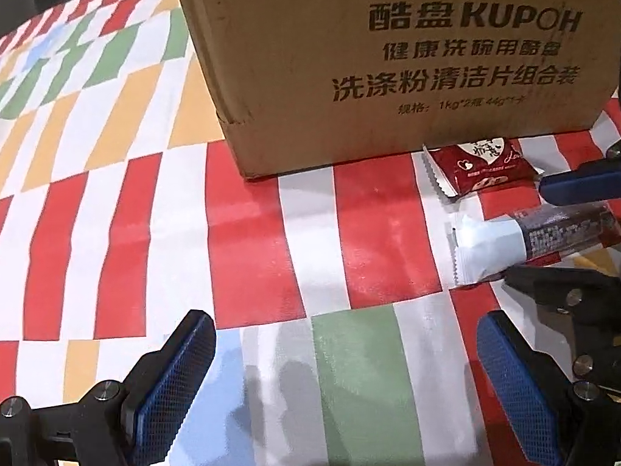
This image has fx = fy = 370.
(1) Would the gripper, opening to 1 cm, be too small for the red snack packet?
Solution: Yep
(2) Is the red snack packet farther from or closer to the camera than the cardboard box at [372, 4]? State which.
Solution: Farther
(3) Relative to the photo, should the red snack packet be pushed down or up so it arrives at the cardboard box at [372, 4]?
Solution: Up
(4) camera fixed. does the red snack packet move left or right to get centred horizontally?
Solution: Left
